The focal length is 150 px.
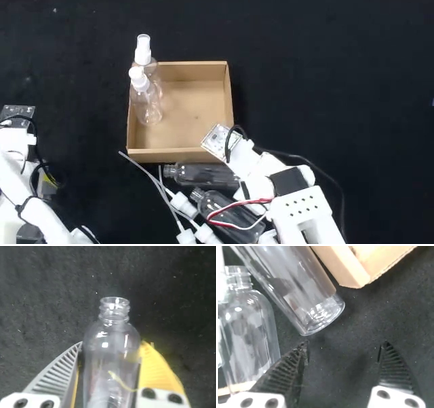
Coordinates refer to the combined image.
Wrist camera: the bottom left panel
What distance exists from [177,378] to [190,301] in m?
0.07

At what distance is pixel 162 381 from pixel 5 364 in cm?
16.2

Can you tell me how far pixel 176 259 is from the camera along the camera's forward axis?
0.396 ft

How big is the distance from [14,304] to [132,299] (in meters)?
0.11

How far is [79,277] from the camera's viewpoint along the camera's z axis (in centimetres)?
13.0

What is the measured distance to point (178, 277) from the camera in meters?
0.12

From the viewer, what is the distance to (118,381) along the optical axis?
105mm

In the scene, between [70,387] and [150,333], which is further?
[150,333]

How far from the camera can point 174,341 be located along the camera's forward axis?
0.14 m

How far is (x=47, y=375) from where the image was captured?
0.09m

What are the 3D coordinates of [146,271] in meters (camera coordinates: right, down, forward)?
(0.034, -0.044, 0.125)

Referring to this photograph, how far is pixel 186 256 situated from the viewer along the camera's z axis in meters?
0.12

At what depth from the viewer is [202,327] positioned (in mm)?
132

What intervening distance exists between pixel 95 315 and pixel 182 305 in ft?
0.24

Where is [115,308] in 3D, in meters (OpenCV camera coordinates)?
(0.008, -0.012, 0.108)

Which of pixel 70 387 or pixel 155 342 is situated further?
pixel 155 342

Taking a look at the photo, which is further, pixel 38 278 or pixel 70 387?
pixel 38 278
